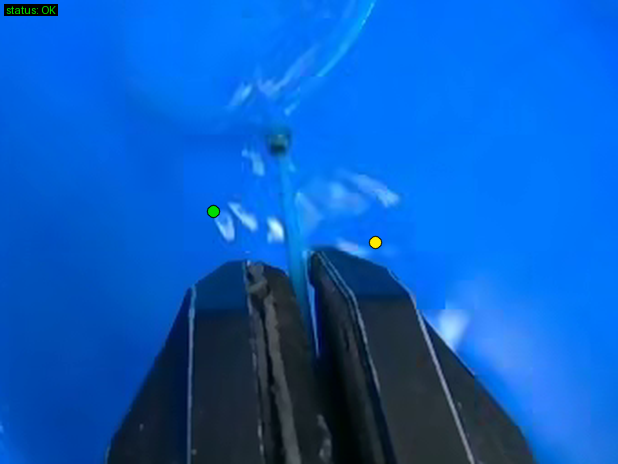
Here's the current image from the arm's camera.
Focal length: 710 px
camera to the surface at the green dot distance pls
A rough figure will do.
14 cm

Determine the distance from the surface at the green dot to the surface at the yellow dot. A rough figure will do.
3 cm

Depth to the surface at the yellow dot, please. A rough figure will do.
14 cm

